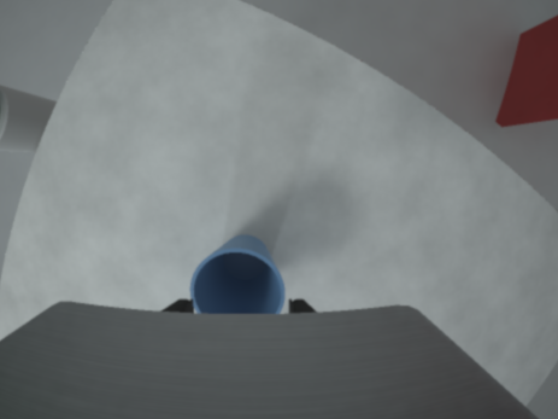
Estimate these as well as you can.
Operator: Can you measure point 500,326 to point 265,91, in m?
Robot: 0.45 meters
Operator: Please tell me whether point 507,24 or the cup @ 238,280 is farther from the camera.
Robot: point 507,24
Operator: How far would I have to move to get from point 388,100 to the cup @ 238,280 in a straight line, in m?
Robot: 0.25 meters
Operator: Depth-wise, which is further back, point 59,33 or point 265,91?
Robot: point 59,33
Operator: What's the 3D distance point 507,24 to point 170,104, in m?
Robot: 1.69 meters
